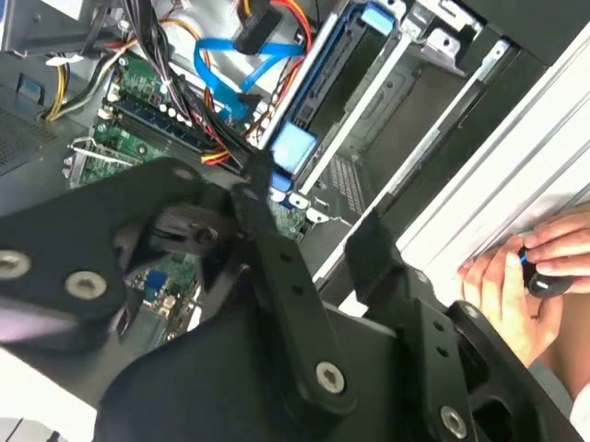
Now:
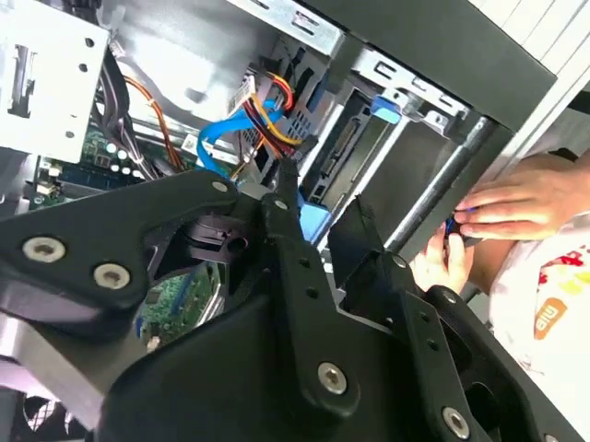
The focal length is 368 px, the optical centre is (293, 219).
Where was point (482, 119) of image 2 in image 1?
[501, 43]
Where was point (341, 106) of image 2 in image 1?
[335, 15]
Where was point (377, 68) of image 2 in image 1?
out of view
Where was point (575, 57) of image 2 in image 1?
out of view
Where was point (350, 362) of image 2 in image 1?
on the gripper
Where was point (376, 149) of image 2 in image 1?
[374, 74]
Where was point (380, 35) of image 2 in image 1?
out of view
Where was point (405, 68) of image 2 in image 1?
out of view
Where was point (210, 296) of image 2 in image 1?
hidden
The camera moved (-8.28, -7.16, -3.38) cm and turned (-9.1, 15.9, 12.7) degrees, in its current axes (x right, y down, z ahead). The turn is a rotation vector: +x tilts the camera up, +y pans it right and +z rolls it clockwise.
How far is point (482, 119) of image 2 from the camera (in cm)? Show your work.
Same point in image 1: (501, 43)
Lens distortion: small
Without the rotation = (501, 43) rotated by (9.1, -15.9, -12.7) degrees = (348, -45)
Parallax in y = -45 − 119 = -164 px
Pixels from centre = -45 − 219 = -264 px
Depth = (focal length × move down − pixels from centre × move ahead) ÷ parallax = (368 × (-7.16) − (-264) × (-3.38)) ÷ (-164) = (-2634.88 − 892.32) ÷ (-164) = -3527.2 ÷ (-164) = 21.5 cm
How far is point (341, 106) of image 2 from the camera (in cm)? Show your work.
Same point in image 1: (335, 15)
Lens distortion: small
Without the rotation = (335, 15) rotated by (9.1, -15.9, -12.7) degrees = (172, -69)
Parallax in y = -69 − 106 = -175 px
Pixels from centre = -69 − 219 = -288 px
Depth = (focal length × move down − pixels from centre × move ahead) ÷ parallax = (368 × (-7.16) − (-288) × (-3.38)) ÷ (-175) = (-2634.88 − 973.44) ÷ (-175) = -3608.32 ÷ (-175) = 20.6 cm
